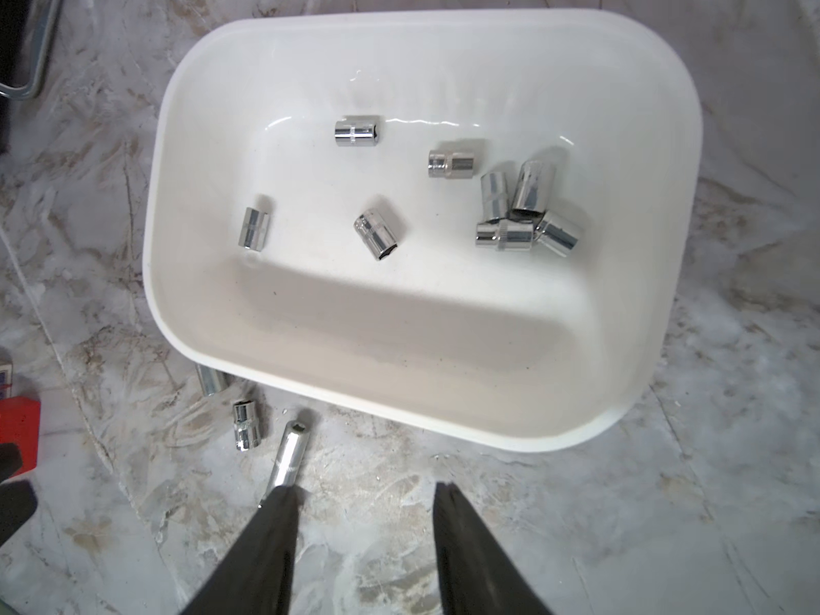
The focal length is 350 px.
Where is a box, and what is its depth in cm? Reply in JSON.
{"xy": [9, 417], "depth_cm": 29.2}
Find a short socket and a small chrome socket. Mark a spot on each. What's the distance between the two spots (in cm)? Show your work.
Short socket: pixel (453, 165), depth ≈ 20.5 cm
Small chrome socket: pixel (375, 233), depth ≈ 20.9 cm
Difference across the image ≈ 6.0 cm
Depth difference = 20.9 − 20.5 = 0.4 cm
Distance = √(difference across the image² + depth difference²) = √(6.0² + 0.4²) = 6.0 cm
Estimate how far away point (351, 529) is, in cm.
23.2
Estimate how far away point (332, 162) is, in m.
0.228
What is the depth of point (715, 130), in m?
0.176
